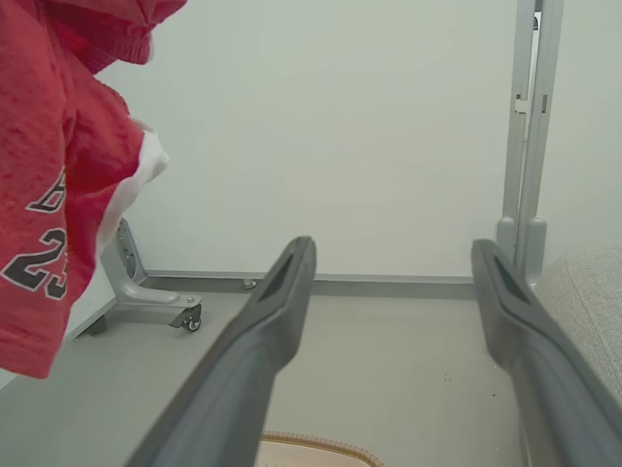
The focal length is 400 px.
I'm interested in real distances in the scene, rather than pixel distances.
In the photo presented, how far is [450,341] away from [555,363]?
2.732ft

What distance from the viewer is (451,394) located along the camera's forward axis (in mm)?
706

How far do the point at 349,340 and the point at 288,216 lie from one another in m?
0.323

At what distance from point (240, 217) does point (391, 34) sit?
548 mm

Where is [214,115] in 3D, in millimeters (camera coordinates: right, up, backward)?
(-211, 264, -908)

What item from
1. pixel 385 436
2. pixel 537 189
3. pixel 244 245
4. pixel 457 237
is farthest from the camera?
pixel 244 245

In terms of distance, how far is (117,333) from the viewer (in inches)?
41.57

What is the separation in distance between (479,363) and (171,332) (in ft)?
2.368

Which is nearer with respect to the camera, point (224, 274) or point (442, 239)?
point (442, 239)

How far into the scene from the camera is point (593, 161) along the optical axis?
0.708 meters

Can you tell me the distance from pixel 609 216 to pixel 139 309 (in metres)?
1.179

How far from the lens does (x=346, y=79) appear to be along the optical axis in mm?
792

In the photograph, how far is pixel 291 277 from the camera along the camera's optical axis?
3.83 inches

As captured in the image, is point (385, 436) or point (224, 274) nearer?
point (385, 436)

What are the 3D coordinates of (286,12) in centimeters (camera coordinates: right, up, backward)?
(-4.8, 43.7, -77.1)

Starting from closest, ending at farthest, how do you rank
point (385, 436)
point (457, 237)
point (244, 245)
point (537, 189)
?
point (385, 436) → point (537, 189) → point (457, 237) → point (244, 245)

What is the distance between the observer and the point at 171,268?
1.135m

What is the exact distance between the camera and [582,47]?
63.7 cm

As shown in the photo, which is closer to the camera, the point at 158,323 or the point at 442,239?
the point at 442,239

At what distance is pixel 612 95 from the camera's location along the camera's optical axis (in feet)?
2.133

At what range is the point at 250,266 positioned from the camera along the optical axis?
1.063 meters

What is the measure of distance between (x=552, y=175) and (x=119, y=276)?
101.4cm

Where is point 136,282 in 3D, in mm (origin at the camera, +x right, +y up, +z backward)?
(-460, -129, -1144)
